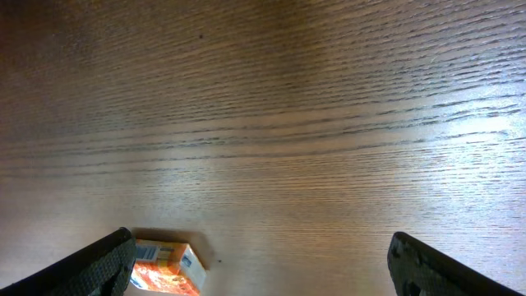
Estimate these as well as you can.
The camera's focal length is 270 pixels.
the orange wrapper up/down from approach axis (gripper frame)	down by 12 cm
remaining stroke from the fingertips to the orange wrapper	9 cm
the orange wrapper left-right relation to gripper	left
